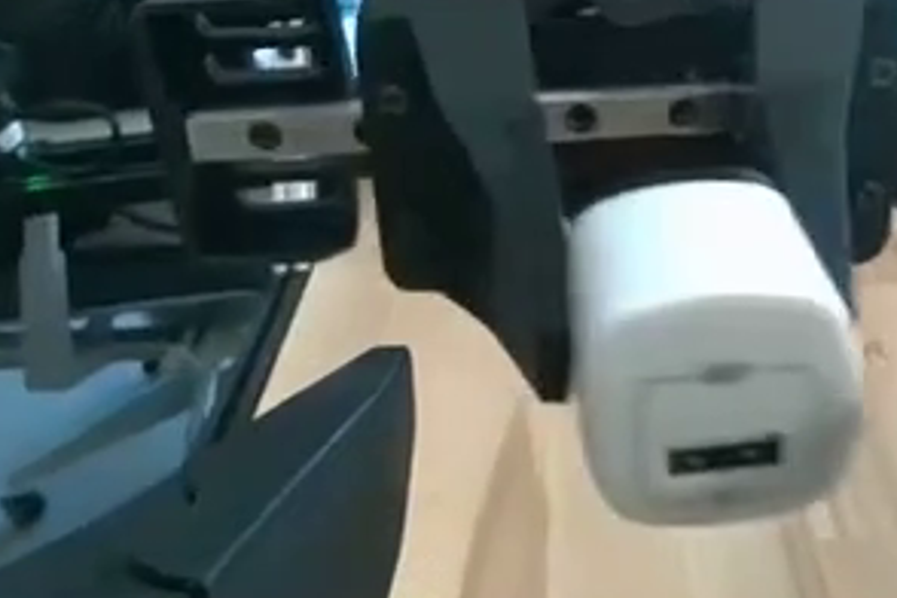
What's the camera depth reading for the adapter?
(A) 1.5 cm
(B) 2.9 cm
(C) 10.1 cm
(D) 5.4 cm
C
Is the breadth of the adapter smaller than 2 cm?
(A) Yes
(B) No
B
